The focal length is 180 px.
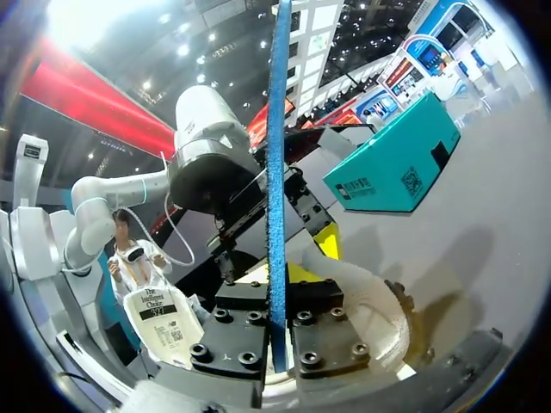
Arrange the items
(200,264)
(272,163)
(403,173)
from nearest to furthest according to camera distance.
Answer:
1. (272,163)
2. (403,173)
3. (200,264)

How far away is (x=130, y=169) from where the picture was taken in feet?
16.623

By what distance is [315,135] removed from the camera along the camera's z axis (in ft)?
8.505

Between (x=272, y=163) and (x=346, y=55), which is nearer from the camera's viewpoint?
(x=272, y=163)

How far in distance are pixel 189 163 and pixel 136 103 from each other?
6.395 m

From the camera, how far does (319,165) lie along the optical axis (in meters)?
2.616

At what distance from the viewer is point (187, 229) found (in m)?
2.529

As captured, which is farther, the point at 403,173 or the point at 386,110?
the point at 386,110

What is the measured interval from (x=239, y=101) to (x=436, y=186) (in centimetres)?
725.0

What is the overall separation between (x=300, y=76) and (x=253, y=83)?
1926 mm

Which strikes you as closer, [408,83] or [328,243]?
[328,243]

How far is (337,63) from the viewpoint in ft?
20.447

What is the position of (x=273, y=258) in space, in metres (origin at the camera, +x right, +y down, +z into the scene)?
(-0.002, 0.024, 0.071)

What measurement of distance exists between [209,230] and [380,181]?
8.591 feet

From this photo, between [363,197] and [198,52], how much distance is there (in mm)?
6142

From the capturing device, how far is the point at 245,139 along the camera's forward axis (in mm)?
234

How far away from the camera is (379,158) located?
0.869 ft

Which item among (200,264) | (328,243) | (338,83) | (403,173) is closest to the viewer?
(328,243)

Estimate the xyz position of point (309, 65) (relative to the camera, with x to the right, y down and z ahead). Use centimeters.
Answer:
(122.2, -538.4, 593.7)

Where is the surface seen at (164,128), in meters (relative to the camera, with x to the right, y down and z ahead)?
(-3.825, -2.326, 4.915)

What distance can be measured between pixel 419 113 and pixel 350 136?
2.636 m

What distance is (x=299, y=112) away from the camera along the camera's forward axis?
7.057 m

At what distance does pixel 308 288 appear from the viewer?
79 mm
